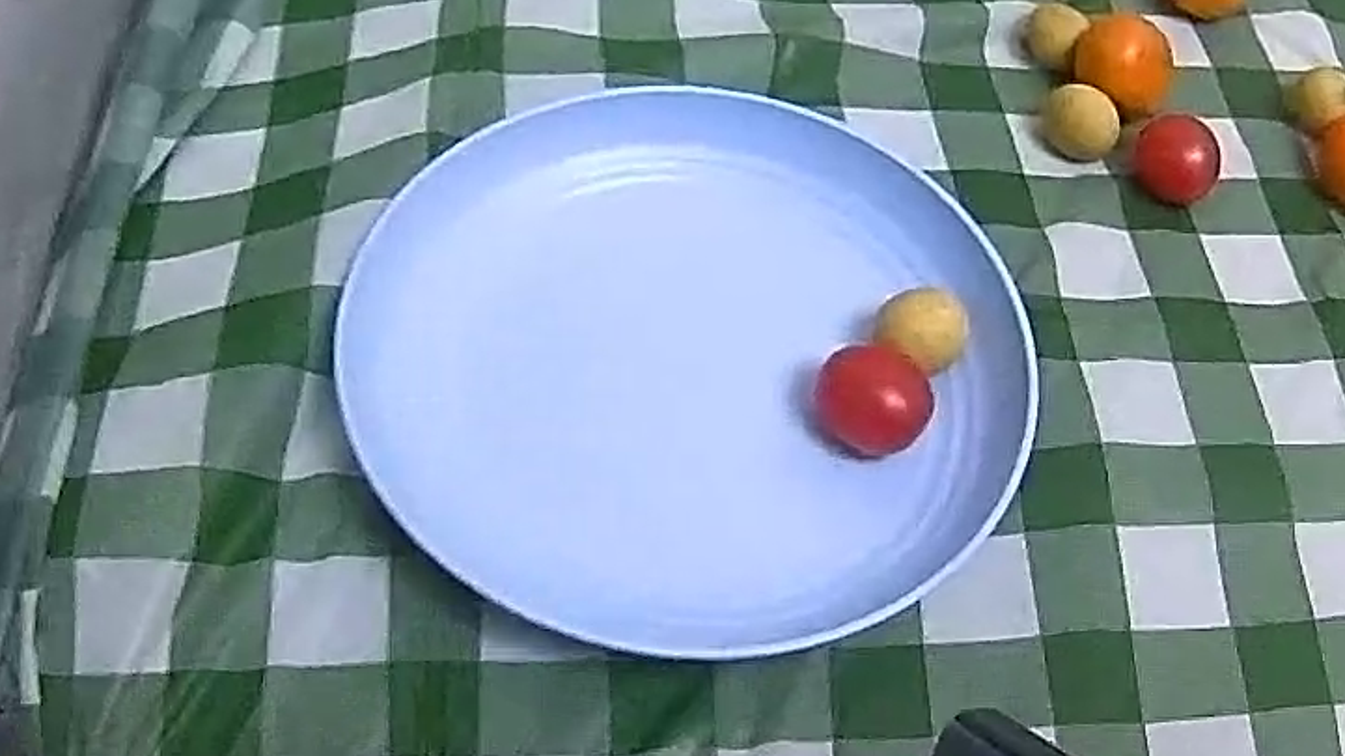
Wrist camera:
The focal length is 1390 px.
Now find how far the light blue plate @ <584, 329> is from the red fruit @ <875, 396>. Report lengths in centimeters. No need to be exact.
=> 9 cm
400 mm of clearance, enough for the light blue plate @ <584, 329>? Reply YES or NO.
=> YES
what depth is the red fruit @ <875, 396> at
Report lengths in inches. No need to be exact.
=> 15 in
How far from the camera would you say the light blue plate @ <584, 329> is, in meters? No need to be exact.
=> 0.41 m
